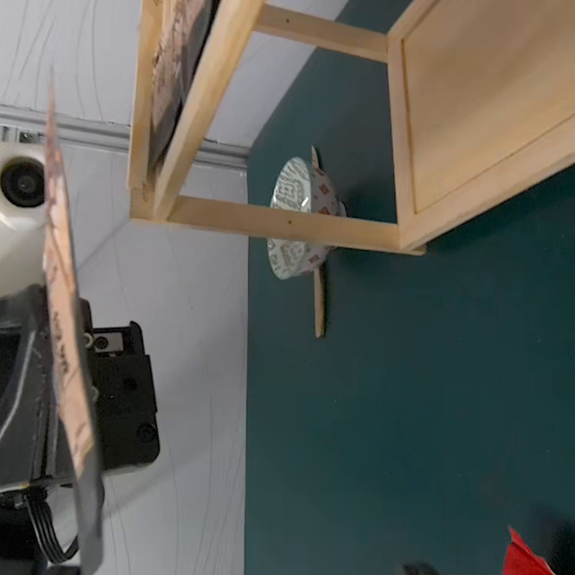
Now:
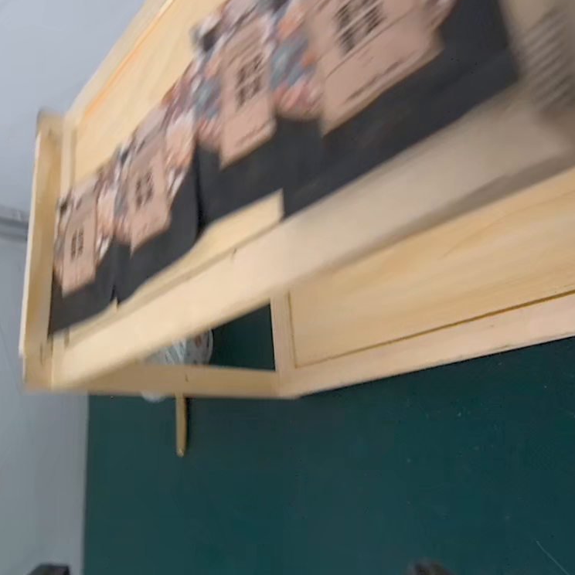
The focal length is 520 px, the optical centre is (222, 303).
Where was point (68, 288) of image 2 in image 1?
[157, 121]
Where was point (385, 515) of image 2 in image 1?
[509, 359]
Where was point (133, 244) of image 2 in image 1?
[187, 40]
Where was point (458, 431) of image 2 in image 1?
out of view
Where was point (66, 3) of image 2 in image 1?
out of view
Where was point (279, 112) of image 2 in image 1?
out of view
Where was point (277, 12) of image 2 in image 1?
out of view
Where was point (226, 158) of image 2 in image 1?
out of view
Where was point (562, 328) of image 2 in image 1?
out of view
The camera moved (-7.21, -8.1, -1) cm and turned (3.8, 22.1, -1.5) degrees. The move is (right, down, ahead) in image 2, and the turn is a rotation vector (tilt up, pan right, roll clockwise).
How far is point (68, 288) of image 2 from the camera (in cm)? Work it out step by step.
Match in image 1: (157, 121)
Lens distortion: small, but non-square pixels can throw off triangulation
Depth by eye ~ 31.4 cm
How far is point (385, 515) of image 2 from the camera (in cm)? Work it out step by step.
Match in image 1: (509, 359)
Lens distortion: small, but non-square pixels can throw off triangulation
Depth by eye ~ 36.3 cm
